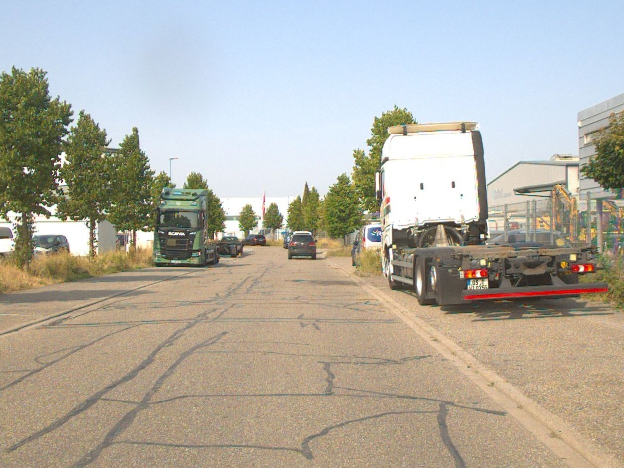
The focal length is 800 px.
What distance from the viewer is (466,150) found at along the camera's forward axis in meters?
19.9

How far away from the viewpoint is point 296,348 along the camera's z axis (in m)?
10.1

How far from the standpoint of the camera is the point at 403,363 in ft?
29.8

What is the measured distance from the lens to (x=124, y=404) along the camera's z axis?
22.8 ft

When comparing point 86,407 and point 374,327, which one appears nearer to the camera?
point 86,407

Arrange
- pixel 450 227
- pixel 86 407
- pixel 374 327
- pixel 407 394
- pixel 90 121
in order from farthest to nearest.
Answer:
pixel 90 121
pixel 450 227
pixel 374 327
pixel 407 394
pixel 86 407

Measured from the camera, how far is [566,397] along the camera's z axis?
7.06 metres

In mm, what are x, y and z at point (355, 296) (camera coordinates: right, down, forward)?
(1020, 1382, 18699)

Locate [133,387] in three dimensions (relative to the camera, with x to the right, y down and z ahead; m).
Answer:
(-1.69, 1.40, 7.64)

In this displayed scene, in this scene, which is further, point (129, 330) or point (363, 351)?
point (129, 330)

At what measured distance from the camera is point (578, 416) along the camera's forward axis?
21.1 ft

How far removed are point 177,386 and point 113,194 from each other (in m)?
24.9

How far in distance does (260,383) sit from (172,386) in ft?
2.82

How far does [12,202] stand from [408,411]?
727 inches

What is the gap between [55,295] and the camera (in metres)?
19.7

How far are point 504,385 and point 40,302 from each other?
12.4m

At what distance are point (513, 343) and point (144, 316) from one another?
22.9 feet

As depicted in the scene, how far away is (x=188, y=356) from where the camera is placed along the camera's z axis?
9.54 meters

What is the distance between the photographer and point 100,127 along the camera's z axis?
31305 mm

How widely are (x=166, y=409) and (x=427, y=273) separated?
9.18 meters

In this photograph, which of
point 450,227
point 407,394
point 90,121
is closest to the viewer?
point 407,394

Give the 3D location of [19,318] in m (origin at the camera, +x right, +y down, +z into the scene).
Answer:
(-5.26, 1.44, 14.41)

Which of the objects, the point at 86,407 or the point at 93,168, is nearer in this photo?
the point at 86,407
